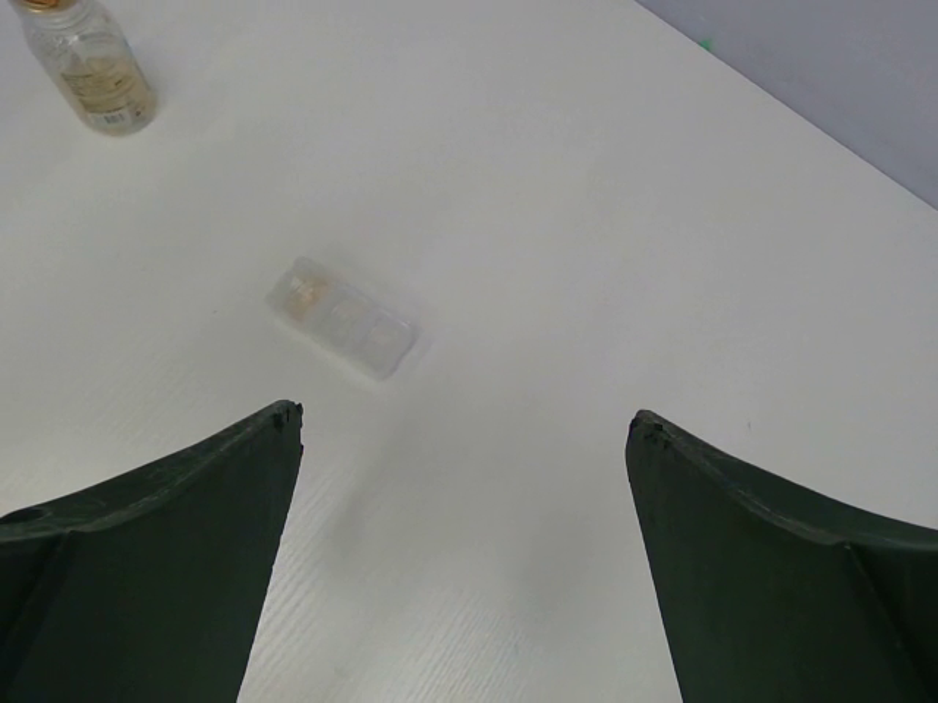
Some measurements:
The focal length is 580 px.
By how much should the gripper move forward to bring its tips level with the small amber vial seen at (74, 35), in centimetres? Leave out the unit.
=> 25.4
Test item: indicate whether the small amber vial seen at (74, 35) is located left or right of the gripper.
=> left
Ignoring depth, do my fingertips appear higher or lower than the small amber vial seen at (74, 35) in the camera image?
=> lower
